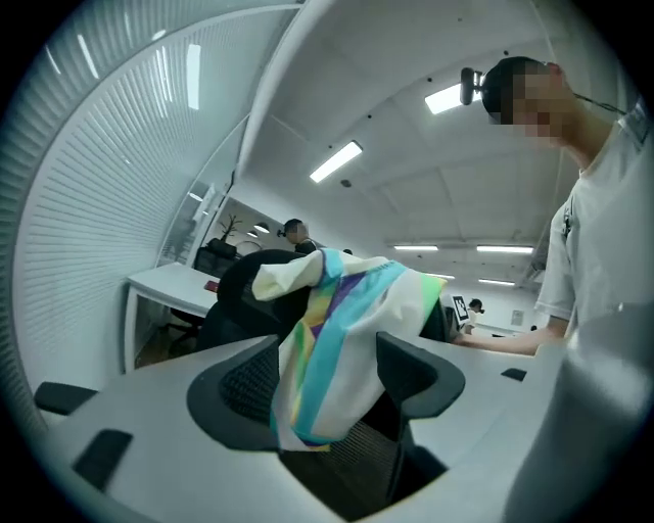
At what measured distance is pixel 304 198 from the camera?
3642 millimetres

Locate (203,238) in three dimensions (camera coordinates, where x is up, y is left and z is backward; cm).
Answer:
(39.8, 227.8, -236.1)

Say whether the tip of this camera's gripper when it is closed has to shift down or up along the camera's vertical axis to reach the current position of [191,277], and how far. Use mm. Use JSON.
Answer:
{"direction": "down", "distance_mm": 92}

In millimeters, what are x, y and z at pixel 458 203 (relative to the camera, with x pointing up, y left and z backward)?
(1227, -2810, -2659)

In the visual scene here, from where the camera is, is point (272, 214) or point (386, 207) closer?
point (272, 214)

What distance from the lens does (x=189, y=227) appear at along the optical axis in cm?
129.1

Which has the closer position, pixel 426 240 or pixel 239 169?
pixel 239 169

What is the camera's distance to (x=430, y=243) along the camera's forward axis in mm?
4437

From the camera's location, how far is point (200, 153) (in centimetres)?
75.7

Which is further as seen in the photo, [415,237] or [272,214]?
[415,237]

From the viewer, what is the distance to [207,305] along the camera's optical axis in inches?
29.35

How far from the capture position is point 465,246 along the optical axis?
3544mm

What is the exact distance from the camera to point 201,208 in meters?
1.414

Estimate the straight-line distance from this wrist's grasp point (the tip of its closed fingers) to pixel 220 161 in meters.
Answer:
1.889

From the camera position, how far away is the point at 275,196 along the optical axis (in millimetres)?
3249

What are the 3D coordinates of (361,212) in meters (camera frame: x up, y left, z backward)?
(1.443, -0.993, -4.534)

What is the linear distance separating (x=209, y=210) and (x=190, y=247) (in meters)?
0.601

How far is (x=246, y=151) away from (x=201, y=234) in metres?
1.463

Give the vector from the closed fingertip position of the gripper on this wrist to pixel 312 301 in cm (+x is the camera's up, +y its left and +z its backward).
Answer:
(0.8, 2.6, -5.5)

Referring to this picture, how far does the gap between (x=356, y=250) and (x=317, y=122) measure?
138.30 inches

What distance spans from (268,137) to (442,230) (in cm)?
485.1

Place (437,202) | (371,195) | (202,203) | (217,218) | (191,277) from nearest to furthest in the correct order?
1. (191,277)
2. (202,203)
3. (217,218)
4. (437,202)
5. (371,195)

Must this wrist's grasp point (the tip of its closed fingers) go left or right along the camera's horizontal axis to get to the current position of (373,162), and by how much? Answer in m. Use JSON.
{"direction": "right", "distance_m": 0.876}

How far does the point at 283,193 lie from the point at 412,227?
12.089 feet

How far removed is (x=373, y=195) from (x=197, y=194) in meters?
3.569

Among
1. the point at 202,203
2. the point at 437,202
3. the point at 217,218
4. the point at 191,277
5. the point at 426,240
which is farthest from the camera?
the point at 426,240

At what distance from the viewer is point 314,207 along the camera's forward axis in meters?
3.826
